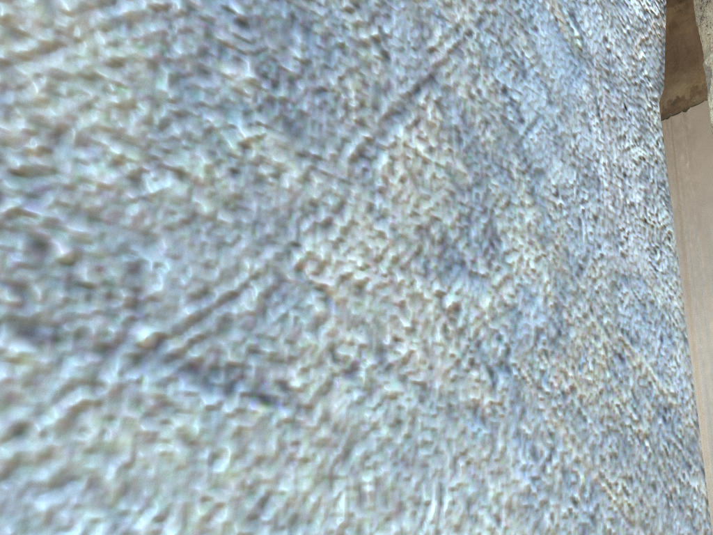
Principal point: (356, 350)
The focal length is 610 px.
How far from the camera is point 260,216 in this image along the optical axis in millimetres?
274

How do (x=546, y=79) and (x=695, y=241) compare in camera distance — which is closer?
(x=546, y=79)

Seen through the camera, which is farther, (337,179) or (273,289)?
(337,179)

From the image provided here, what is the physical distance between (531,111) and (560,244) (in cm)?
10

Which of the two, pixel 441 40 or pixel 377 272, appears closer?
pixel 377 272

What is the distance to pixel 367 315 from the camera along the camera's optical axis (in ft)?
1.00

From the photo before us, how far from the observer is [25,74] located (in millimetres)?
219

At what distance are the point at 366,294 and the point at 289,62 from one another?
0.12 m

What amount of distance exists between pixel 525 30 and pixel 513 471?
0.33m

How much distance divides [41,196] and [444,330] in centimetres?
21

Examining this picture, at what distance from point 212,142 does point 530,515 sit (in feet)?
0.88

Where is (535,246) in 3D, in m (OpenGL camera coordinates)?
(0.12, 0.07, -0.41)

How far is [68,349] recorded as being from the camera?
0.70 ft

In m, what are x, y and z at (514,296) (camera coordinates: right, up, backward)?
(0.10, 0.03, -0.39)

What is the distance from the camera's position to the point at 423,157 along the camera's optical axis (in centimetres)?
35

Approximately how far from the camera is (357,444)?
0.29 meters

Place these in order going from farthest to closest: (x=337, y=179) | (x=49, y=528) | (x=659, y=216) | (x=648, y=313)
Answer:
(x=659, y=216)
(x=648, y=313)
(x=337, y=179)
(x=49, y=528)

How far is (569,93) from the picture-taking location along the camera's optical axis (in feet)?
1.59

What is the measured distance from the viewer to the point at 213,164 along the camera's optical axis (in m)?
0.26

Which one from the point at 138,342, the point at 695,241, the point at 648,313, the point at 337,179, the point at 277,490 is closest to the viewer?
the point at 138,342

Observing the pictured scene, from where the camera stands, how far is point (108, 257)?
8.9 inches

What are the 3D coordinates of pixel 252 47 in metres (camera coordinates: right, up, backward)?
(-0.05, 0.14, -0.29)

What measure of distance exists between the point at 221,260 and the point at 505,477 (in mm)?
204
